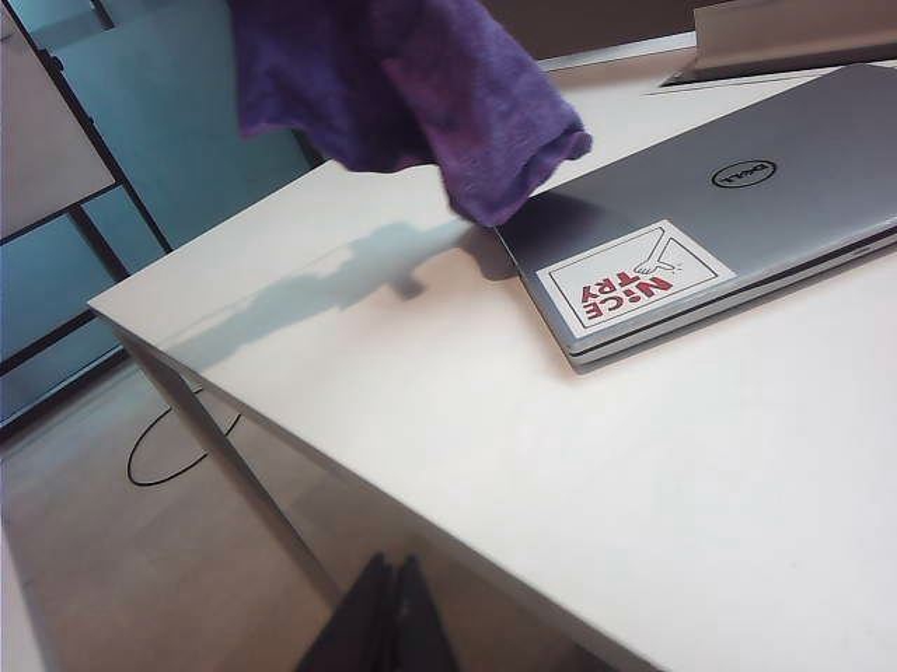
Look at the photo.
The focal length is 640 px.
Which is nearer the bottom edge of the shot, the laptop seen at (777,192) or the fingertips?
The fingertips.
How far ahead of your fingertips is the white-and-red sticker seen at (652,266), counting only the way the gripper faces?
28.8 centimeters.
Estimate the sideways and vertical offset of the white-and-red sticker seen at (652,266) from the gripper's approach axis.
Right by 12.0 centimeters, down by 8.4 centimeters.
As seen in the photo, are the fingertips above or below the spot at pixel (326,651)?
Above.
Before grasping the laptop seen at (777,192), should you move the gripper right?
Yes.
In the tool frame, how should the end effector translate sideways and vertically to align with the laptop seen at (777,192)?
Right by 20.2 centimeters, down by 5.2 centimeters.
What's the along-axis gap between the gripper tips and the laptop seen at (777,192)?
32.9 centimeters.
